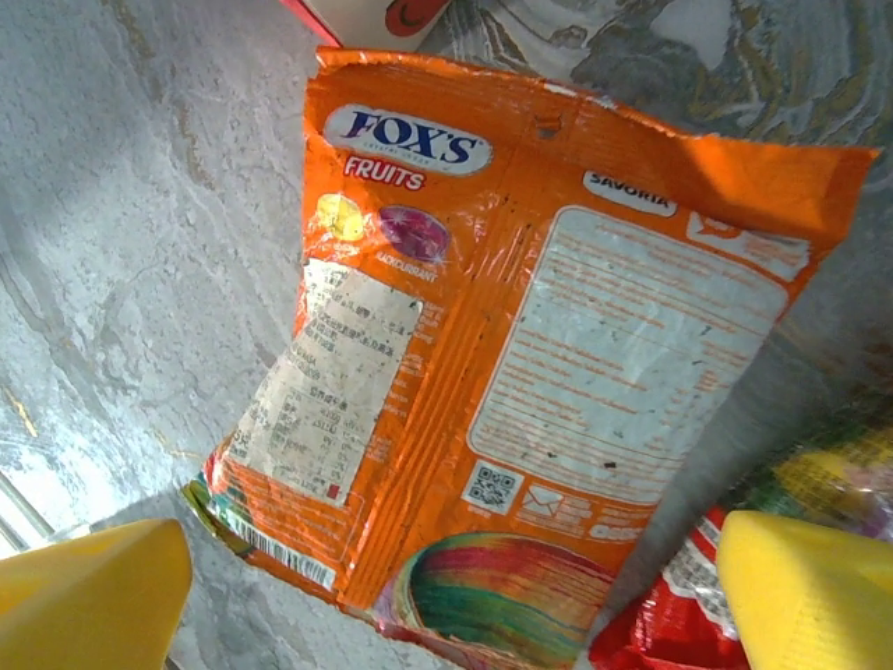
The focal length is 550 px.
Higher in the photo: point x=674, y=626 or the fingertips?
the fingertips

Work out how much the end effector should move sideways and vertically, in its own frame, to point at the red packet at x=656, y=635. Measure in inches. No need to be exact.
right by 2 inches / down by 2 inches

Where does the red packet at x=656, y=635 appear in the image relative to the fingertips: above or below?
below

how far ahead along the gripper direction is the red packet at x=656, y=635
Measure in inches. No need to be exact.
roughly 1 inch

